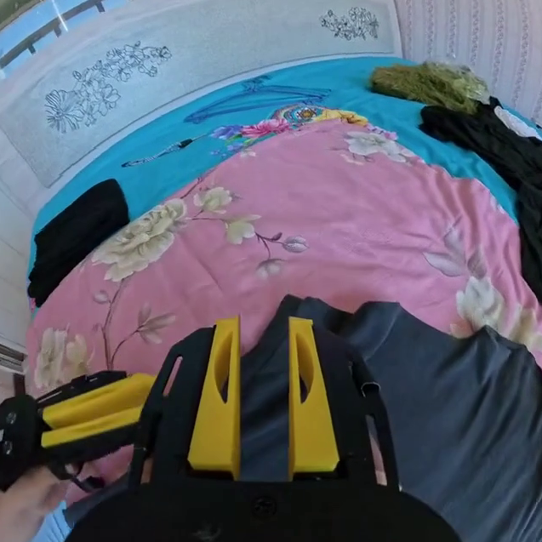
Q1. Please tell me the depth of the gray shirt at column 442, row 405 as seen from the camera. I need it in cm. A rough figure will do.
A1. Approximately 15 centimetres

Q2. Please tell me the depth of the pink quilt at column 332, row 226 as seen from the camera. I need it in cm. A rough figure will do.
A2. Approximately 27 centimetres

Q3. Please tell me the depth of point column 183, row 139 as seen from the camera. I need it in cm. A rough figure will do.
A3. Approximately 54 centimetres

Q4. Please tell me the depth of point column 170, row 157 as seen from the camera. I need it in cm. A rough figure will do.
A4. Approximately 49 centimetres

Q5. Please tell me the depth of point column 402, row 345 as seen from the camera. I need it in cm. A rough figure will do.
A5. Approximately 19 centimetres

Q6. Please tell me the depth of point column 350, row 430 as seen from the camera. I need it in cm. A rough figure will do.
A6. Approximately 6 centimetres

